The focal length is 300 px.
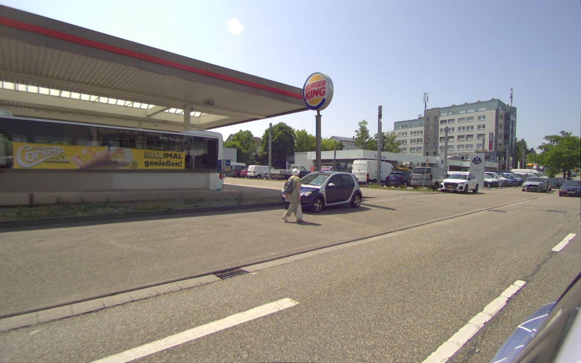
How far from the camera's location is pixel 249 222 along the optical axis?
346 inches

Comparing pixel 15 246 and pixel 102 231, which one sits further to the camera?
pixel 102 231

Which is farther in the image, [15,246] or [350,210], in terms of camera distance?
[350,210]

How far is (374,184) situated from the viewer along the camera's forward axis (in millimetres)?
27412

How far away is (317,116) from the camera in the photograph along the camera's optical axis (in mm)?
15417

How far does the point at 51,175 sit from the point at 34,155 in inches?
73.8

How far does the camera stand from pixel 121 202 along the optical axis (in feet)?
39.0

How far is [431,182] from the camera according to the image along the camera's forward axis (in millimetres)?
24924

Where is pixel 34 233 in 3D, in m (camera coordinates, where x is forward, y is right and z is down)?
(6.52, -5.47, 1.15)

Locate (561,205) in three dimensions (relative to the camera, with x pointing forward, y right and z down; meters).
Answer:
(15.90, 14.56, 1.41)

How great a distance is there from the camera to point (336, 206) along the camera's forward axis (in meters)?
12.8

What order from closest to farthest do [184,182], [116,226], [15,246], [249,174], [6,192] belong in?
[15,246], [116,226], [6,192], [184,182], [249,174]

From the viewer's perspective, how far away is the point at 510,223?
991 cm

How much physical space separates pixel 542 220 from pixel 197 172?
1343 centimetres

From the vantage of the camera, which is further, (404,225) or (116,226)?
(404,225)

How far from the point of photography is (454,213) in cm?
1232

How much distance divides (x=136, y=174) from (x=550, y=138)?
2945 inches

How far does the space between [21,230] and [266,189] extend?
48.4 ft

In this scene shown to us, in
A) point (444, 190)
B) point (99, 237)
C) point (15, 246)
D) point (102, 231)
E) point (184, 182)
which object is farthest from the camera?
point (444, 190)

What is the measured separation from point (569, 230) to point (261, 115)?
16647 mm

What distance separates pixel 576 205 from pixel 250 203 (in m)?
17.8

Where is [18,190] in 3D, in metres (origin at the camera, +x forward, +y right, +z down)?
(8.35, -7.47, 0.32)

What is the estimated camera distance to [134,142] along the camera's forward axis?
38.4 ft
